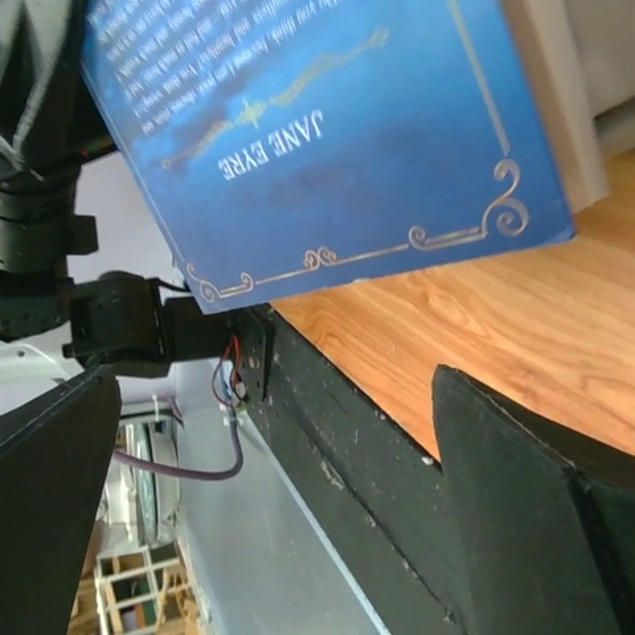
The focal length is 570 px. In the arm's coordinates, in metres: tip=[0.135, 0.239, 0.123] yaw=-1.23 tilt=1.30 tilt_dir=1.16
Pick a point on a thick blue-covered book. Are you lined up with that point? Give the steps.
Thick blue-covered book: pixel (324, 125)
Going straight down, the gripper lands at: (581, 346)
Gap right in the picture ≈ -0.003 m
Gap up in the picture ≈ 0.067 m
Picture right, in the arm's axes = (cos(yaw), sin(yaw)) = (cos(-1.23), sin(-1.23)) = (0.334, -0.942)
Picture up, in the arm's axes = (-sin(yaw), cos(yaw)) = (0.942, 0.334)
Move = gap right · picture right + gap up · picture up = -0.003 · (0.334, -0.942) + 0.067 · (0.942, 0.334) = (0.062, 0.025) m
New position = tip + move = (0.135, 0.239) + (0.062, 0.025) = (0.197, 0.264) m
Length of the move = √(0.062² + 0.025²) = 0.067 m
Lined up (within 0.02 m)? 0.067 ≥ 0.02, so no
